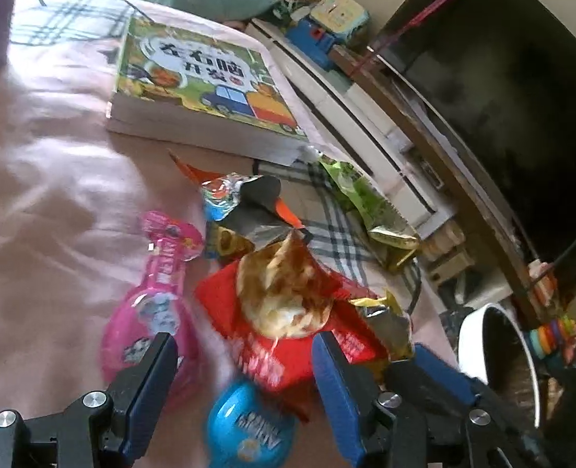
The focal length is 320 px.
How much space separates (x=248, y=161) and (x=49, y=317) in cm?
18.4

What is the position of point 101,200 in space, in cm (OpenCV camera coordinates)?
(-10.0, -2.0, 15.4)

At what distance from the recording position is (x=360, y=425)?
70 millimetres

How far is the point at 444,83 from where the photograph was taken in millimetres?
1074

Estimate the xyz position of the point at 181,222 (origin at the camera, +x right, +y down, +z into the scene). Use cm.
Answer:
(-6.0, -0.7, 17.6)

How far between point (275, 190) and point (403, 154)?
1086 mm

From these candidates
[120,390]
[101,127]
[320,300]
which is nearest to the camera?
[120,390]

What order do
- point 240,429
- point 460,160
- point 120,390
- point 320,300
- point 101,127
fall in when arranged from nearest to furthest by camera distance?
point 120,390, point 240,429, point 320,300, point 101,127, point 460,160

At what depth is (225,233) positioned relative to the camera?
158 millimetres

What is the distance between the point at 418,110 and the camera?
1110 mm

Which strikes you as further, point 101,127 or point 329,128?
point 329,128

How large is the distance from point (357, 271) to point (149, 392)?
19.9cm

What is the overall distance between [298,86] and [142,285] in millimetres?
1267

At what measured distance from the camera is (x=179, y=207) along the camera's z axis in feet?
0.603

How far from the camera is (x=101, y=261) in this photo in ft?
0.453

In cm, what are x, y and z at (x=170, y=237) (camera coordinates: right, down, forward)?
(-6.2, 0.1, 16.4)

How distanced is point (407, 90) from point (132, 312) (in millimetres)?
1353

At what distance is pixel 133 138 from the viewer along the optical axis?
196mm

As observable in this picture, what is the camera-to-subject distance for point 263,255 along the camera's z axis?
0.144 metres

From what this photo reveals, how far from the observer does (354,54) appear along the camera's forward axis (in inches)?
45.65

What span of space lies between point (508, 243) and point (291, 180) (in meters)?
1.049

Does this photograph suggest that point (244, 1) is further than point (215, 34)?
Yes

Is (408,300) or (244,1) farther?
(244,1)
